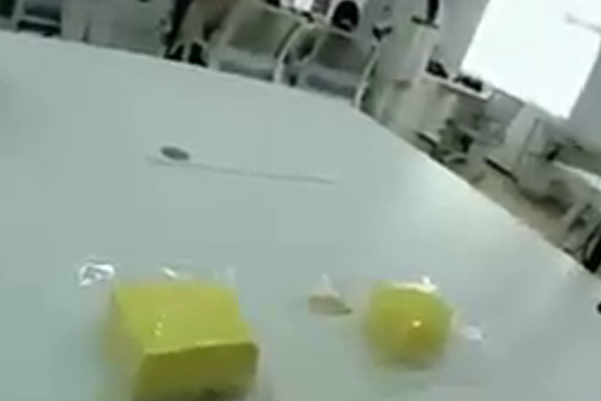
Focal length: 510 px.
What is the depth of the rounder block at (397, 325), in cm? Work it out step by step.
True span: about 8.1 cm
Edge pixels: (363, 325), (454, 325)
Span in the image = 454 - 363 = 91 px
Distance from the camera = focal length * true span / span in the image = 510 * 8.1 / 91 = 45.4 cm
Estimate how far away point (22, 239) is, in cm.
34.9
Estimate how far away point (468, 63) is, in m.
5.855
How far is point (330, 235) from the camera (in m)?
0.604
